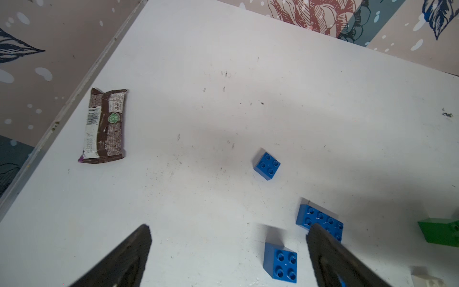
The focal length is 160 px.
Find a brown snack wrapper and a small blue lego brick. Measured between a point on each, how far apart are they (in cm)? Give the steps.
Brown snack wrapper: pixel (102, 150), depth ≈ 25.2 cm
Small blue lego brick: pixel (266, 166), depth ≈ 27.0 cm
Gap across the image ≈ 26.2 cm
Depth gap = 27.0 - 25.2 = 1.8 cm
Straight-line distance = √(gap across the image² + depth gap²) = √(26.2² + 1.8²) = 26.3 cm
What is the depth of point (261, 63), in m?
0.37
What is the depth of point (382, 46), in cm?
45.3
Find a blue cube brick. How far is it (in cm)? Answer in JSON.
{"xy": [309, 215], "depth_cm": 25.1}
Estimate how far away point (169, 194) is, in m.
0.25
